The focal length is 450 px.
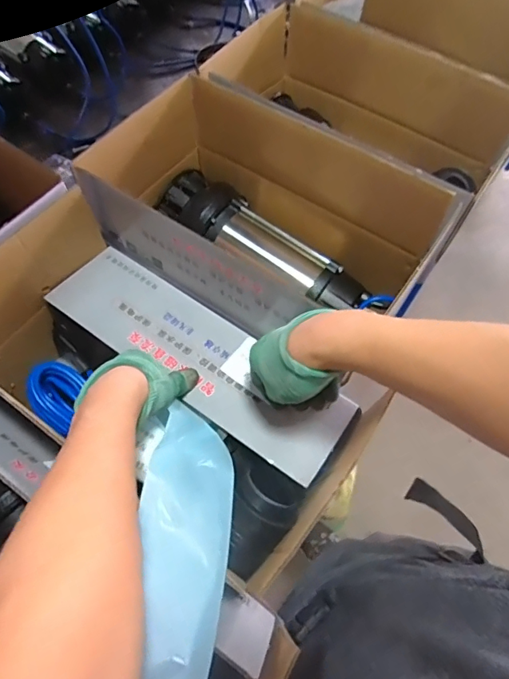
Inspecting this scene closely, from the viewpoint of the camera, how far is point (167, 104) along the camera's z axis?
60.1 cm

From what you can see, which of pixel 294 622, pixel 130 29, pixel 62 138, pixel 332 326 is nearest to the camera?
pixel 332 326

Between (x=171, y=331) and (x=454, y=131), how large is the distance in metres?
0.531

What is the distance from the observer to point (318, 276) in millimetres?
651

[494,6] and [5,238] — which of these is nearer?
[5,238]

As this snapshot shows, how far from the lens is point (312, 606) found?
1.446 feet

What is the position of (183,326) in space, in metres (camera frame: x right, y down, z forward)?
(-0.089, -0.017, 0.556)

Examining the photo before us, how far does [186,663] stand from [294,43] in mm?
840

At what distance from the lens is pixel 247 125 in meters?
0.616

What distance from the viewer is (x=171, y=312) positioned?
56.4 centimetres

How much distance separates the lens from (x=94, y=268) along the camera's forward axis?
58.7cm

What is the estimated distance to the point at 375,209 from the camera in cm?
60.1

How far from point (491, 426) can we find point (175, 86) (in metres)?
0.572

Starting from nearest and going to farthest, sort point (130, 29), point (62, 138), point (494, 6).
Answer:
1. point (494, 6)
2. point (62, 138)
3. point (130, 29)

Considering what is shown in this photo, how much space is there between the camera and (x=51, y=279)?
557 mm

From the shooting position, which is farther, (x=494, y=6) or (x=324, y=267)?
(x=494, y=6)

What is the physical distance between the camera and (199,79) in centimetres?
60.9

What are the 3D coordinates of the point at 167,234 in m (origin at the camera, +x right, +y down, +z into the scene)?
(-0.100, -0.121, 0.516)

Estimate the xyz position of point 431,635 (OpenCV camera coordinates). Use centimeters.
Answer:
(10.0, 16.6, 25.2)

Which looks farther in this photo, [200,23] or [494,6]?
[200,23]

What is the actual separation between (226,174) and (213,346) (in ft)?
1.045

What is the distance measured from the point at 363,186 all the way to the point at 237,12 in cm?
77.7

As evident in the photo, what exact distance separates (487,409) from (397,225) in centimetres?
36.2
